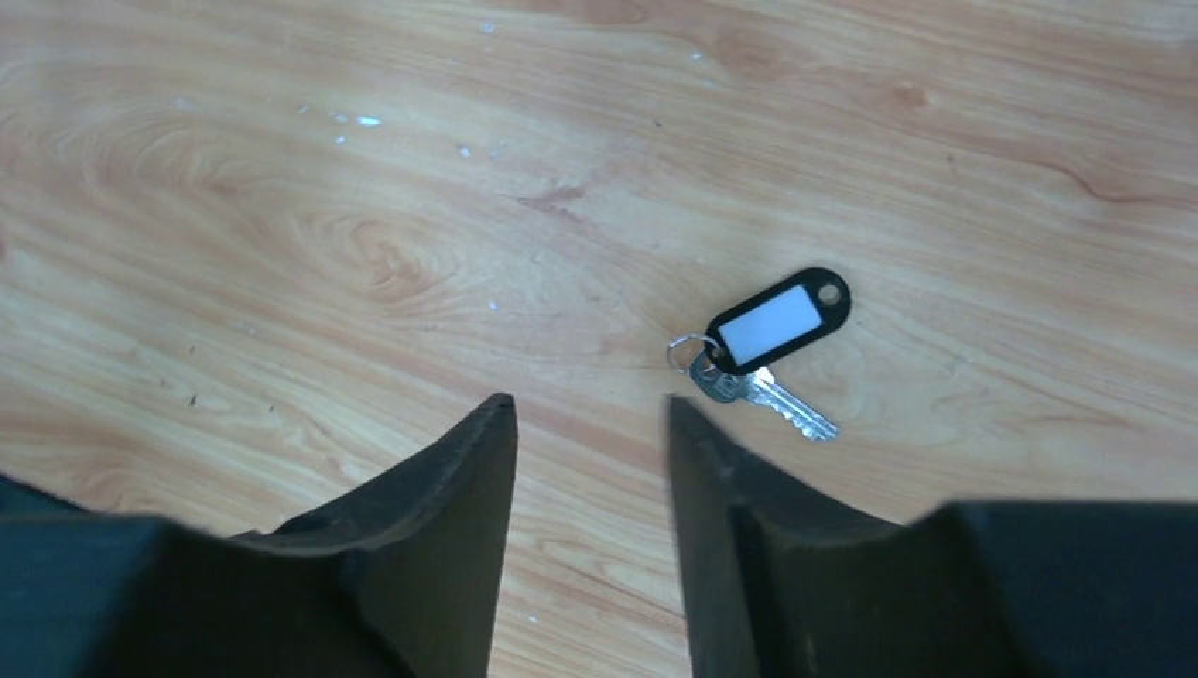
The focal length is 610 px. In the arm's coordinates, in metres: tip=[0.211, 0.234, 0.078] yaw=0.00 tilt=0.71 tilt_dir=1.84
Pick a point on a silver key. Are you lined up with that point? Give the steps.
Silver key: pixel (755, 387)
Where the gripper would land if lowered vertically: (620, 351)
Offset right in the image ≈ 0.046 m
Offset up in the image ≈ -0.011 m
Image right, in the arm's axes = (cos(yaw), sin(yaw)) = (cos(0.00), sin(0.00)) = (1.000, 0.000)
Image up, in the arm's axes = (-sin(yaw), cos(yaw)) = (0.000, 1.000)
Move = offset right × image right + offset up × image up = 0.046 × (1.000, 0.000) + (-0.011) × (0.000, 1.000) = (0.046, -0.011) m
Target = tip + move = (0.211, 0.234) + (0.046, -0.011) = (0.257, 0.223) m
Length of the move = √(0.046² + (-0.011)²) = 0.047 m
Lined up (within 0.02 m)? 0.047 ≥ 0.02, so no
